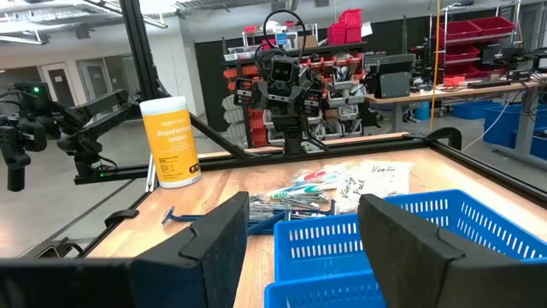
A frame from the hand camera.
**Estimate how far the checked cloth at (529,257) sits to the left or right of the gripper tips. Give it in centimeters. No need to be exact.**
not in view

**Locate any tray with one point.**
(332,249)

